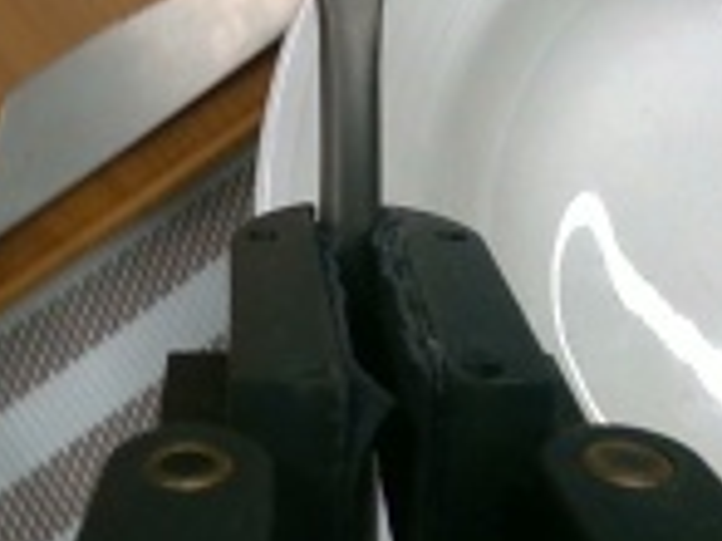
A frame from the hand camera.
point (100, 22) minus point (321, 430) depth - 4.7 inches.
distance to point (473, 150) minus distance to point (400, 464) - 4.0 inches.
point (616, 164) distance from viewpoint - 7.9 inches.
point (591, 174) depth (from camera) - 7.9 inches.
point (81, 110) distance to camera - 7.2 inches.
